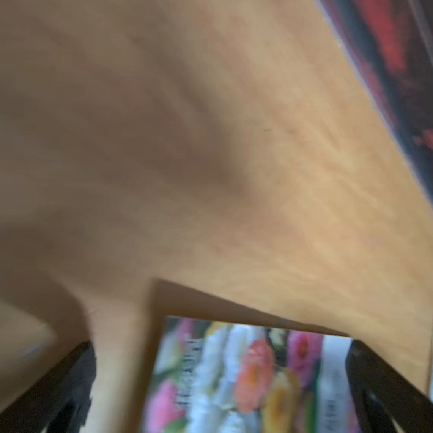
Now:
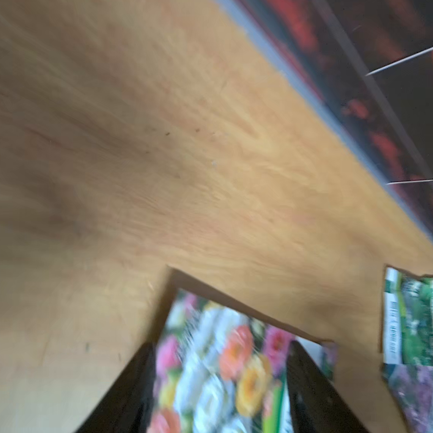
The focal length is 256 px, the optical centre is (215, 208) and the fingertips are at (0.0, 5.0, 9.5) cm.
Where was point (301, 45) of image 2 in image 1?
[388, 67]
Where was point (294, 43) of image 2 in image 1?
[381, 64]
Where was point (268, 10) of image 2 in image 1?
[363, 27]
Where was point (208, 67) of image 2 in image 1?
[307, 73]
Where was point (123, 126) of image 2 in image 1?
[232, 115]
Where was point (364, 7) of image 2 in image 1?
out of view
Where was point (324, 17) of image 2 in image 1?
[424, 39]
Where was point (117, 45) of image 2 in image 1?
[237, 37]
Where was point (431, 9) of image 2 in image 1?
out of view
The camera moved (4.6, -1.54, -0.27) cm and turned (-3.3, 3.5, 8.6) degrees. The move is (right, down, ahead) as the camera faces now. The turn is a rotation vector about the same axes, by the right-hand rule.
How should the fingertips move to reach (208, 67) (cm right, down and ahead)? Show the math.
Match in image 1: (307, 73)
Lens distortion: small
With the camera's turn undone = (307, 73) rotated by (3.3, -3.5, -8.6) degrees = (270, 45)
Disparity in x = 270 - 208 = 62 px
Pixels from centre = 270 - 215 = 55 px
Depth = (focal length * move right - pixels from centre * move ahead) / disparity = (256 * 4.6 - 55 * (-0.27)) / 62 = (1177.6 - (-14.85)) / 62 = 1192.45 / 62 = 19.2 cm
Right of the camera: about -0.5 cm
Down from the camera: about -10.0 cm
From the fingertips = (right, down, depth) - fingertips = (-0.5, -10.0, 19.2) - (0.0, 5.0, 9.5) = (-0.5, -15.0, 9.7) cm
Would the fingertips close on that exact spot? no
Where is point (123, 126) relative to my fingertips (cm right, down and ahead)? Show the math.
Match in image 1: (232, 115)
Lens distortion: small
With the camera's turn undone = (232, 115) rotated by (3.3, -3.5, -8.6) degrees = (201, 98)
Disparity in x = 201 - 123 = 78 px
Pixels from centre = 201 - 215 = -14 px
Depth = (focal length * move right - pixels from centre * move ahead) / disparity = (256 * 4.6 - (-14) * (-0.27)) / 78 = (1177.6 - 3.78) / 78 = 1173.82 / 78 = 15.0 cm
Right of the camera: about -5.5 cm
Down from the camera: about -4.5 cm
From the fingertips = (right, down, depth) - fingertips = (-5.5, -4.5, 15.0) - (0.0, 5.0, 9.5) = (-5.5, -9.5, 5.5) cm
Would the fingertips close on that exact spot? no
